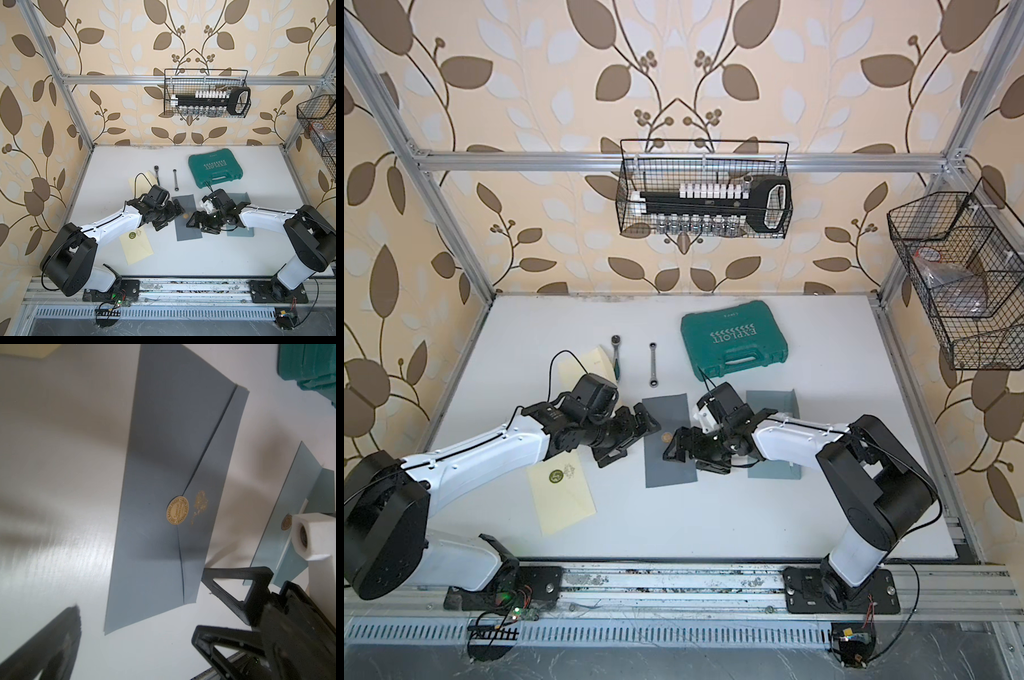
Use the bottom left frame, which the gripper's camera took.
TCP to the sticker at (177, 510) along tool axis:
9 centimetres
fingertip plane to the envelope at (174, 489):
9 centimetres
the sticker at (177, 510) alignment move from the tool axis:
1 centimetre to the right and 1 centimetre up
